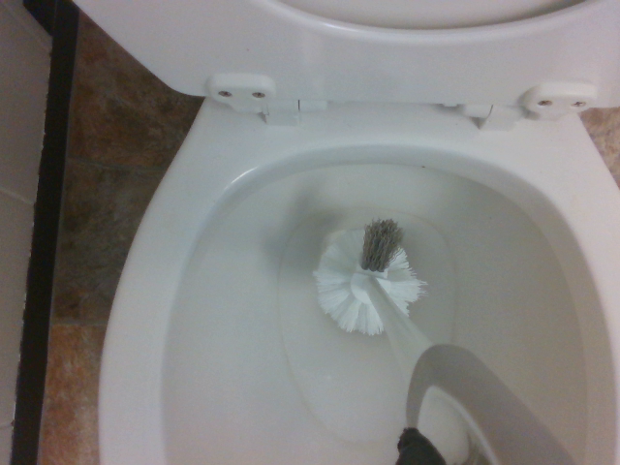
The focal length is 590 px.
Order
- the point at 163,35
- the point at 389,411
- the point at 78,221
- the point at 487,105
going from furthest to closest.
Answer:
the point at 78,221, the point at 389,411, the point at 487,105, the point at 163,35

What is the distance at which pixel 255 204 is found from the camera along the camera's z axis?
0.456 metres

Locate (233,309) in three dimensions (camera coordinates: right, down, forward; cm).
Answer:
(-6.3, 6.8, 47.7)

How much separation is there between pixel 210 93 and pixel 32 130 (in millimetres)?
406

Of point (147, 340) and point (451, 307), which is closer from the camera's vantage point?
point (147, 340)

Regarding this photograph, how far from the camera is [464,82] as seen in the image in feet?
1.085

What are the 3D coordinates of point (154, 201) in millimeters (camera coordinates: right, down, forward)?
(-101, -16, 381)

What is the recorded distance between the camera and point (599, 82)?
326 millimetres

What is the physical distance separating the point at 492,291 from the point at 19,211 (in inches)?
19.35

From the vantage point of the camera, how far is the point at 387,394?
535 millimetres

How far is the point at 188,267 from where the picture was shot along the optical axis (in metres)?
0.378

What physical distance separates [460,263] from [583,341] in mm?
151

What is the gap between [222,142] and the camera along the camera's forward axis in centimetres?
38.8

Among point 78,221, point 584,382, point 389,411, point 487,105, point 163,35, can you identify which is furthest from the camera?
point 78,221

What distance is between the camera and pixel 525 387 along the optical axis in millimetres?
452

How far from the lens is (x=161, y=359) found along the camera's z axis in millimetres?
364

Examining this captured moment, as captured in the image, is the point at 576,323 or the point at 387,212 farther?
the point at 387,212

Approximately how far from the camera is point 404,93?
0.342 metres

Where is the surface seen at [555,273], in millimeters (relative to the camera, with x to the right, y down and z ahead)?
(169, 33, 410)

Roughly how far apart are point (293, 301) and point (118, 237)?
1.021 ft

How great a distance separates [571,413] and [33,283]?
564mm

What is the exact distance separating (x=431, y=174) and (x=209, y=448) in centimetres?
26.6

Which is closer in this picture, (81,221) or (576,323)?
(576,323)
